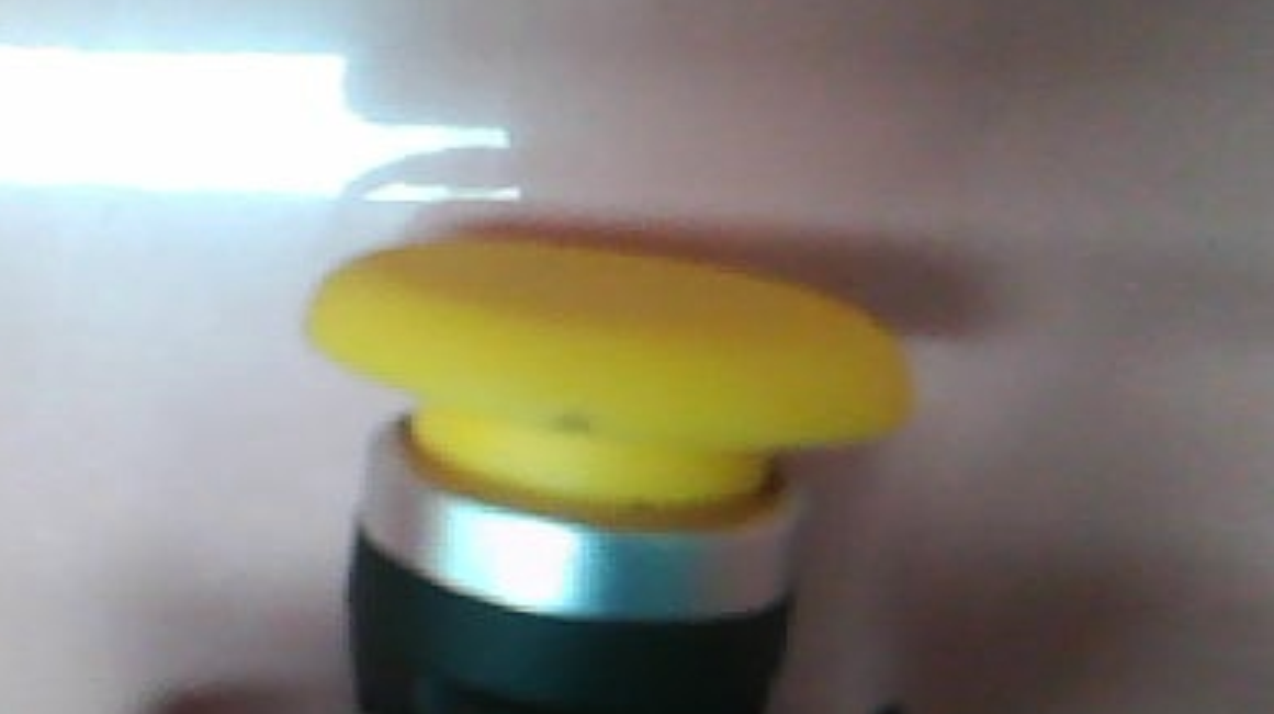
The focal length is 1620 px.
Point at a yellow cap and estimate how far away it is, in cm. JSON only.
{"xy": [577, 376], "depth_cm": 9.4}
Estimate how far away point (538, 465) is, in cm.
9.6
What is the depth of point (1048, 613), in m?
0.13
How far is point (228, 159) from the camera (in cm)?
13.2
